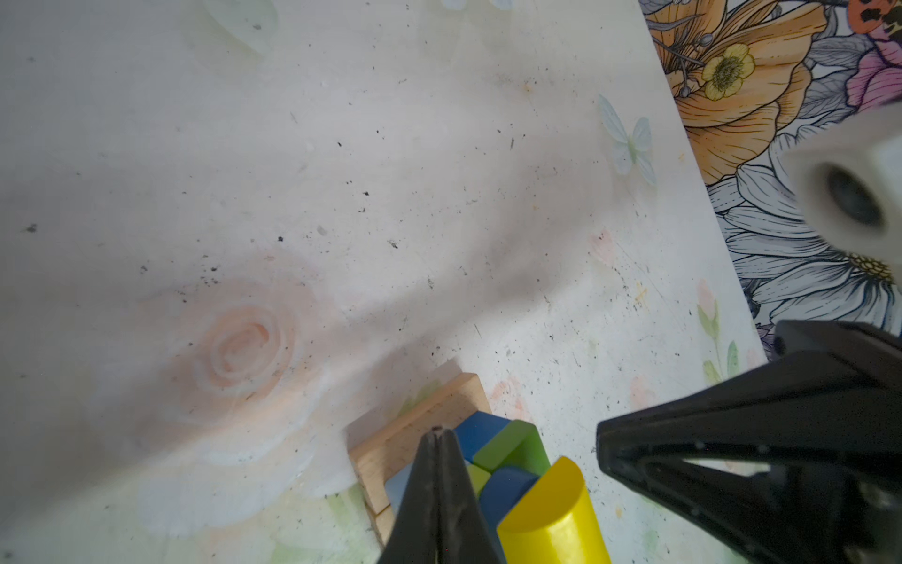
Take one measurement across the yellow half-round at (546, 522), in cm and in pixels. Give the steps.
True size ≈ 3.0 cm
Opposite edges: (500, 537), (592, 508)
Apparent size = √((592 − 500)² + (537 − 508)²) = 96 px
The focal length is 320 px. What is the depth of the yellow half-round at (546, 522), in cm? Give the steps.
Distance from the camera = focal length × true size ÷ apparent size = 320 × 3.0 ÷ 96 = 10.0 cm
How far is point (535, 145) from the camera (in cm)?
26.5
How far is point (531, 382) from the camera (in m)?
0.217
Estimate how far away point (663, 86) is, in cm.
42.8
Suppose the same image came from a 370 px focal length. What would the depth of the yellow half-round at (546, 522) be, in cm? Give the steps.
Distance from the camera = focal length × true size ÷ apparent size = 370 × 3.0 ÷ 96 = 11.6 cm
